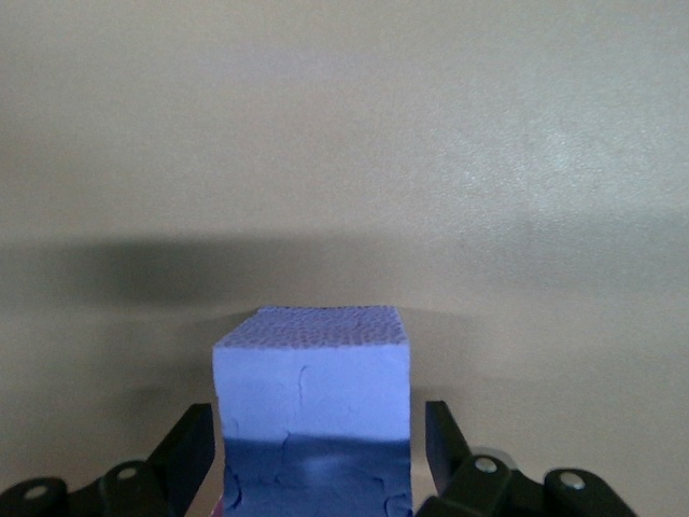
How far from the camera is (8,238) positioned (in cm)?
18.5

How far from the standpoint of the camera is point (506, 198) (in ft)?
0.562

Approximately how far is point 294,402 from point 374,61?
5.27 inches

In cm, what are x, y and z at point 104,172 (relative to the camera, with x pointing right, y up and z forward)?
(-10.5, 3.8, 18.0)

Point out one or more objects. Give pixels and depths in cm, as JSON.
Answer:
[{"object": "purple block", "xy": [312, 405], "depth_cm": 12.2}]

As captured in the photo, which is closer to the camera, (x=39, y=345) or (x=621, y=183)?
(x=621, y=183)

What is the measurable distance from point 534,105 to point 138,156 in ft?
0.548

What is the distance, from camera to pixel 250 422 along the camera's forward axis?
0.124m

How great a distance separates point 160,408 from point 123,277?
0.202 ft

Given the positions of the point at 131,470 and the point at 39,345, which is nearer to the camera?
the point at 131,470

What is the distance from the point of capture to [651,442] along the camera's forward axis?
7.00 inches

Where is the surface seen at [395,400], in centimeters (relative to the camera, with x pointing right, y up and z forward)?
(1.4, -4.1, 12.1)

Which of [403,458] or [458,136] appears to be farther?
[458,136]

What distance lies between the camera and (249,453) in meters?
0.125

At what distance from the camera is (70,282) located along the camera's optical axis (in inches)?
7.29

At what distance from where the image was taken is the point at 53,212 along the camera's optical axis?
0.183 m

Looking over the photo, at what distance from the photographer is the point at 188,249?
181 millimetres

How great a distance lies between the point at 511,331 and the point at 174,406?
152 millimetres
